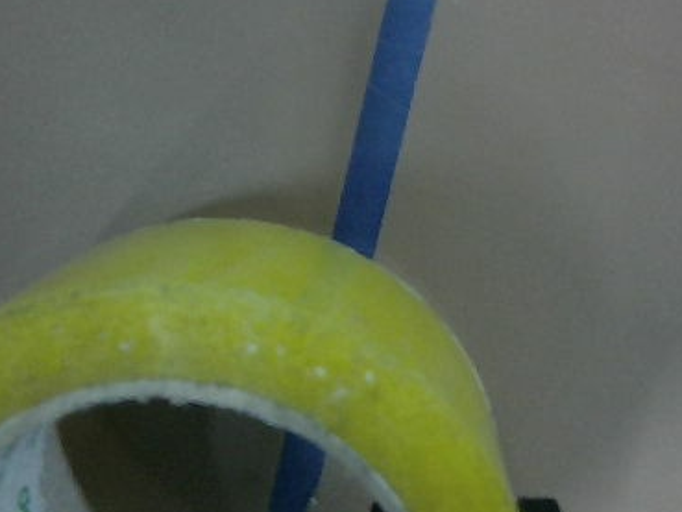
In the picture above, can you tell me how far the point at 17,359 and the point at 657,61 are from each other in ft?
0.428

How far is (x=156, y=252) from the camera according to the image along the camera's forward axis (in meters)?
0.139

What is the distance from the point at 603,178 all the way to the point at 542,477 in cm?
6.8

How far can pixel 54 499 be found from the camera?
7.47 inches

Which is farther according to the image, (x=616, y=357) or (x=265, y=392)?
(x=616, y=357)

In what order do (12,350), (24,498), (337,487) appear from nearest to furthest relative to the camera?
(12,350) < (24,498) < (337,487)

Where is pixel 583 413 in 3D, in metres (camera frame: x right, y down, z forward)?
(0.053, 0.035, 0.186)

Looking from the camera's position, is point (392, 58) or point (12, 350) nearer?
point (12, 350)

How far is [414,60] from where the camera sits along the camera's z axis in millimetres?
174

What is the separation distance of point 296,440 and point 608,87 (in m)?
0.101

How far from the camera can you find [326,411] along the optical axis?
0.120 meters

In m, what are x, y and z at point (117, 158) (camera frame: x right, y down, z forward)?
(-0.047, -0.021, 0.183)

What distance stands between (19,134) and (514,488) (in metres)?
0.132

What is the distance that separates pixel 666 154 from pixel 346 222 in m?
0.068

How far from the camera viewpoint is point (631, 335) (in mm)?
182

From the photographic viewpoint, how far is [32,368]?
118 millimetres

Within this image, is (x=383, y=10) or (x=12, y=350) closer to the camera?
(x=12, y=350)

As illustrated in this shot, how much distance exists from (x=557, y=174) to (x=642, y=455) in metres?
0.066

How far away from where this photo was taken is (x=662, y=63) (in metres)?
0.170

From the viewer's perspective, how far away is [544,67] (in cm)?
17.2

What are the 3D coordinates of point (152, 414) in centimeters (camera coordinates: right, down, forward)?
(-4.1, 3.5, 19.3)

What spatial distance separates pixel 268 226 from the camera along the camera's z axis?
0.551 feet

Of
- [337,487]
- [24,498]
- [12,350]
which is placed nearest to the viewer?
[12,350]
